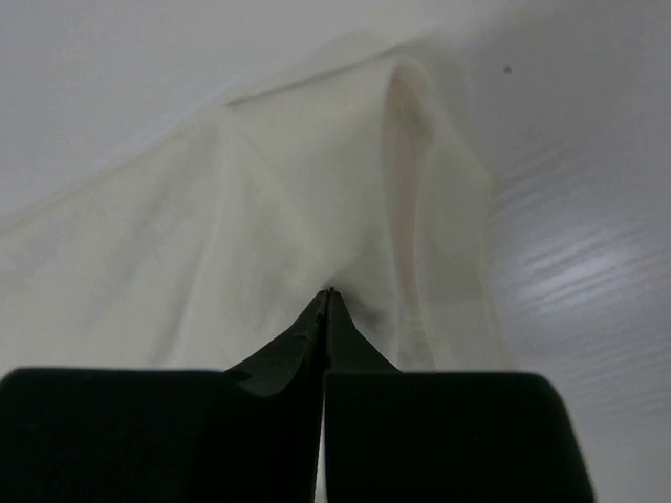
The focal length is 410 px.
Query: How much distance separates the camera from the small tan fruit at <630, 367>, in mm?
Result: not in the image
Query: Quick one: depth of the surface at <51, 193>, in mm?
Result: 152 mm
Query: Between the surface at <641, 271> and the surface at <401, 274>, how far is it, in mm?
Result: 80 mm
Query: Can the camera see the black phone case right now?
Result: no
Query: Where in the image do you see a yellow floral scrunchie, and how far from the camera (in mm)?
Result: yellow floral scrunchie not found
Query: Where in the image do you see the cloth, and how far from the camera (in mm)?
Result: <210, 231>, 150 mm
